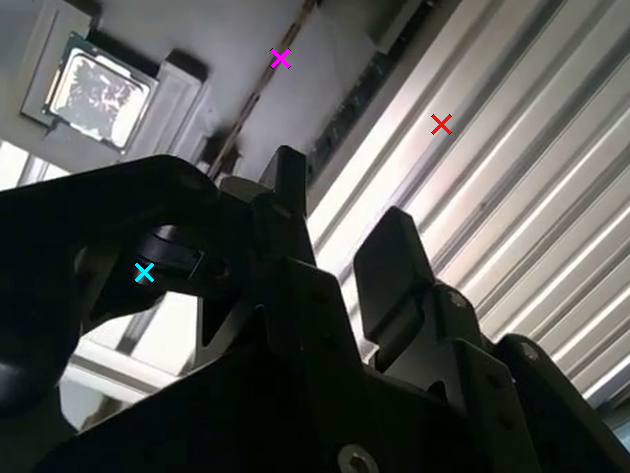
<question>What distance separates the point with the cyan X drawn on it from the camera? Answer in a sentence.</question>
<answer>I'd say 98 mm.</answer>
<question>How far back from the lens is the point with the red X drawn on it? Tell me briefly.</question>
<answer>Roughly 244 mm from the viewpoint.</answer>
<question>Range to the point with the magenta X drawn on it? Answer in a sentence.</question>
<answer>I'd say 221 mm.</answer>
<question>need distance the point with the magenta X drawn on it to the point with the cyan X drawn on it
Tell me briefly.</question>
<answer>About 147 mm.</answer>
